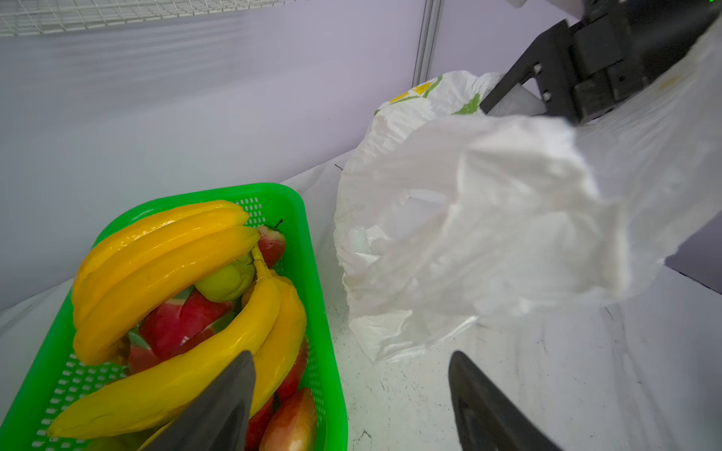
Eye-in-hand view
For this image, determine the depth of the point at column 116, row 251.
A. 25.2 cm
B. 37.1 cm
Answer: A. 25.2 cm
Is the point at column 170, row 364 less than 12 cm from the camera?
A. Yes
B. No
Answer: B. No
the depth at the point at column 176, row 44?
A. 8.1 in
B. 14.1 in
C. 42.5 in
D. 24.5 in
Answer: B. 14.1 in
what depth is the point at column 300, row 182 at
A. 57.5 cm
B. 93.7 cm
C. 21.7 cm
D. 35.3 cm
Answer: A. 57.5 cm
